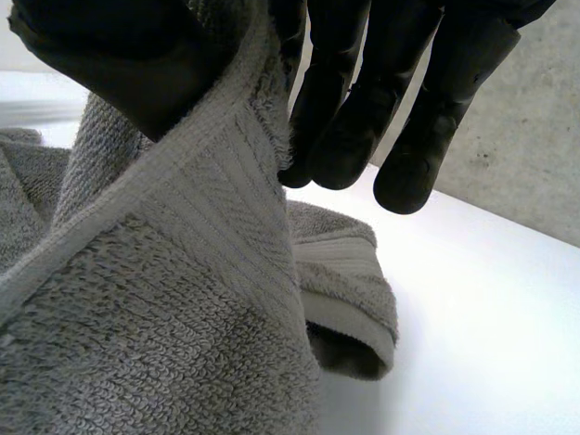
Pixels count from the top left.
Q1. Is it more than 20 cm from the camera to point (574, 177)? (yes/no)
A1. Yes

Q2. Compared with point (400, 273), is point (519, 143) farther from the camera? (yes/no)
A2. Yes

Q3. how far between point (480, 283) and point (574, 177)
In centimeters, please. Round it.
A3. 26

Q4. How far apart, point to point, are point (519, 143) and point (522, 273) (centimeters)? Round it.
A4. 21

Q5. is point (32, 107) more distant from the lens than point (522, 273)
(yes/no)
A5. Yes

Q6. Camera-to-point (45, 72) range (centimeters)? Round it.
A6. 68

